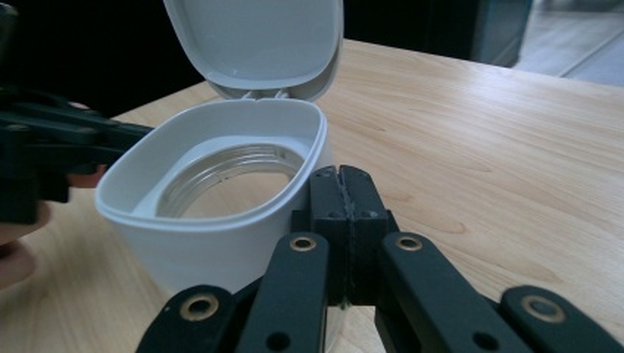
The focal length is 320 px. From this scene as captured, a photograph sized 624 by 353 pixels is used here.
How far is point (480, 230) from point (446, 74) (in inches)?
9.44

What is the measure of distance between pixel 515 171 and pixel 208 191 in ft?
0.774

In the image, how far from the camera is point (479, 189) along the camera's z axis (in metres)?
0.221

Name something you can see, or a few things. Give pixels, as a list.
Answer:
- collar (222, 214)

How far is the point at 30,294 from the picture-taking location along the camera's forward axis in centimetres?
20.8

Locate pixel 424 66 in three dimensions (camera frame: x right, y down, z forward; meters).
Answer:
(0.140, -0.136, 0.396)

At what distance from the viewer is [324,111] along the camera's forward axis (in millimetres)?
347

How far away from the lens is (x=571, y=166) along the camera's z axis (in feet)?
0.734

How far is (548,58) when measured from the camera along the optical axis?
1.799m

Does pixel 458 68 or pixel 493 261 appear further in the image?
pixel 458 68

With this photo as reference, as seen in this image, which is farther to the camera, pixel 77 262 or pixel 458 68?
pixel 458 68

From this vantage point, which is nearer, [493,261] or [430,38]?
[493,261]

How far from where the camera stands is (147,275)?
0.675 feet

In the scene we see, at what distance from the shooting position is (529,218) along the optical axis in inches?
7.66

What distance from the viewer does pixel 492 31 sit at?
1342 mm

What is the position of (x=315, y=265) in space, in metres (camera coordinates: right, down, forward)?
(0.001, 0.018, 0.065)

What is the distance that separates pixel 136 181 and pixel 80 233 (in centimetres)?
15.1

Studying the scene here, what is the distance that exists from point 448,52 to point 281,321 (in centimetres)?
144.6
